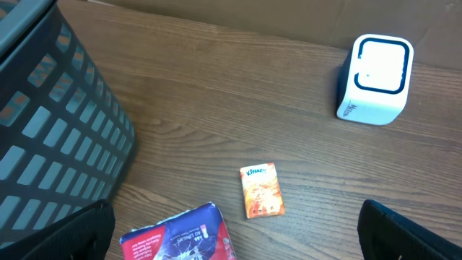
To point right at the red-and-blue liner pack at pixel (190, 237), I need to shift 52 mm left and 177 mm down.
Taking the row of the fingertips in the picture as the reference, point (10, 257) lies below it.
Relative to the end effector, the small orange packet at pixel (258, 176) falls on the right.
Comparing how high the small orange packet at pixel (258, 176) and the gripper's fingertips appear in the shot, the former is higher.
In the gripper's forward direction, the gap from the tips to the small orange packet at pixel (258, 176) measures 210 mm.
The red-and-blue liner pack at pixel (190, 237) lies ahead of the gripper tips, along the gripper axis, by 134 mm.
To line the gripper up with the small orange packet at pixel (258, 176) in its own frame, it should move 40 mm right and 141 mm down.
